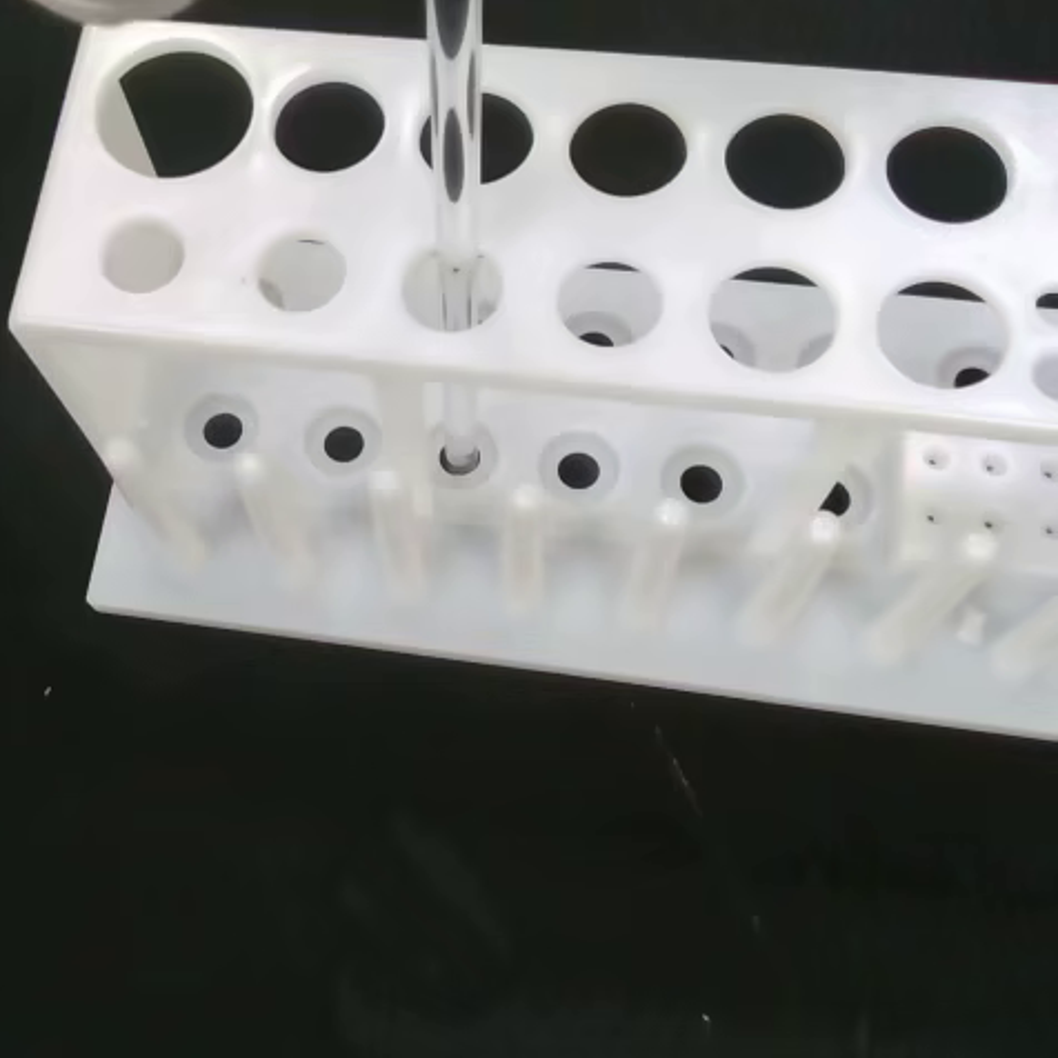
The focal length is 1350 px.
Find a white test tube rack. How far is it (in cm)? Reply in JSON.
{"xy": [527, 281], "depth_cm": 24.5}
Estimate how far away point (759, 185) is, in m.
0.347
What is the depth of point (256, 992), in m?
0.292
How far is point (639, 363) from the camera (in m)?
0.237
